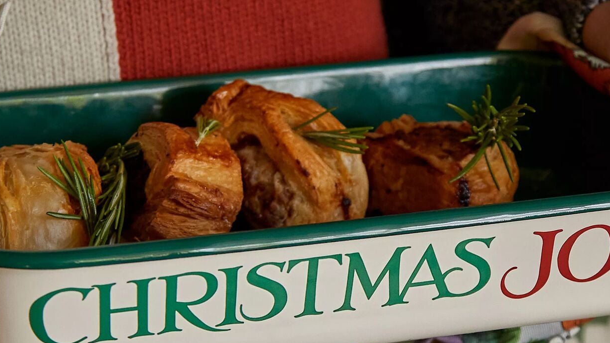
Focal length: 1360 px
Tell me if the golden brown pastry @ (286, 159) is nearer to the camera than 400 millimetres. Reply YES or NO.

NO

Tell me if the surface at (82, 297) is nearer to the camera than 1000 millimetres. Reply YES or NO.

YES

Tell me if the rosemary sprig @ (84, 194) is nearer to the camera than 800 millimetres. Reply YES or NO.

YES

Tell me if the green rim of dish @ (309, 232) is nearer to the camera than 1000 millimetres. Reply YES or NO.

YES

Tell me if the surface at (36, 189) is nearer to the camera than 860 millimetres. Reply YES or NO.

YES

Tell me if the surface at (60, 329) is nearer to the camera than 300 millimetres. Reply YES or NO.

NO

